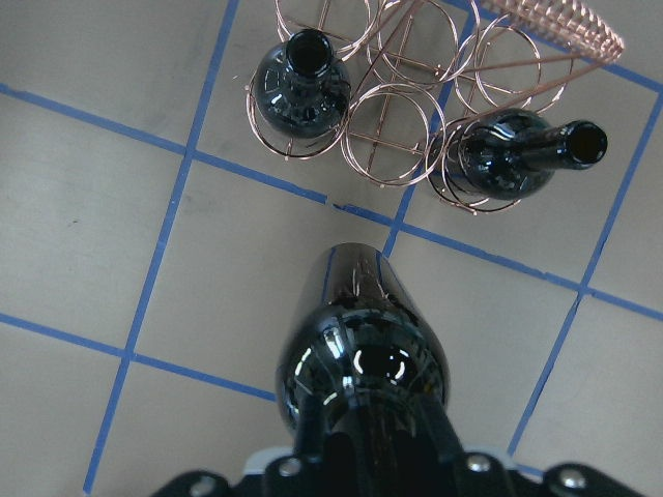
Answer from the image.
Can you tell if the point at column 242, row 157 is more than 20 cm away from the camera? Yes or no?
yes

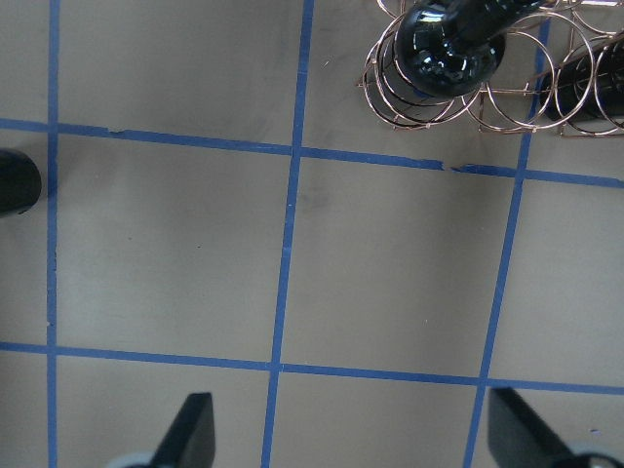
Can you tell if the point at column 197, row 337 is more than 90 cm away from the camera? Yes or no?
no

